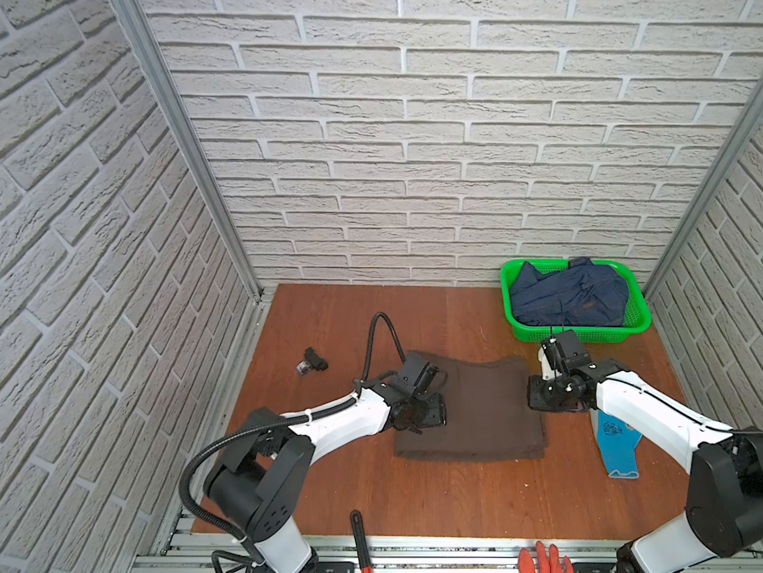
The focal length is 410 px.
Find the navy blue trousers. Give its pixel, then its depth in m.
(585, 295), 1.129 m
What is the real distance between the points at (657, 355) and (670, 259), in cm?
27.8
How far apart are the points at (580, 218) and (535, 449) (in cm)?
61.8
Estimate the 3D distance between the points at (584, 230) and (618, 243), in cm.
12.0
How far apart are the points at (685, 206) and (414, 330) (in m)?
0.781
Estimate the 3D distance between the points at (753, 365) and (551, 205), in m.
0.582
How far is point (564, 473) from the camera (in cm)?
89.9
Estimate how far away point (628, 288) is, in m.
1.145
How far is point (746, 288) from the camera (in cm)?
89.5
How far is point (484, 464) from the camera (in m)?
0.910
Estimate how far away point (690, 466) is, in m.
0.499
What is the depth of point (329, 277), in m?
1.251
